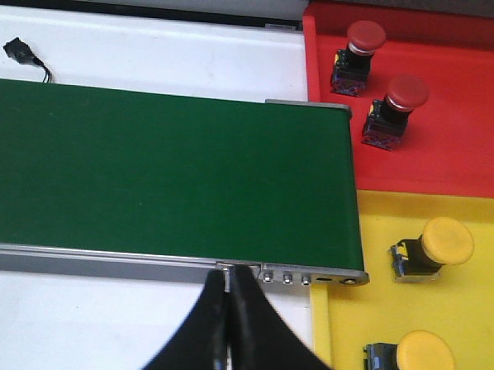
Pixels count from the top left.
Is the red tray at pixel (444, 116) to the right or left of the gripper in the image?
right
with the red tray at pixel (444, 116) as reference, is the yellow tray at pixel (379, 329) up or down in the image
down
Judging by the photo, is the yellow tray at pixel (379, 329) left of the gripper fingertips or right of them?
right
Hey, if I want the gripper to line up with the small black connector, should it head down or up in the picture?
up
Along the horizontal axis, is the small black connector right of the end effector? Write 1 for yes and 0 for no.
0
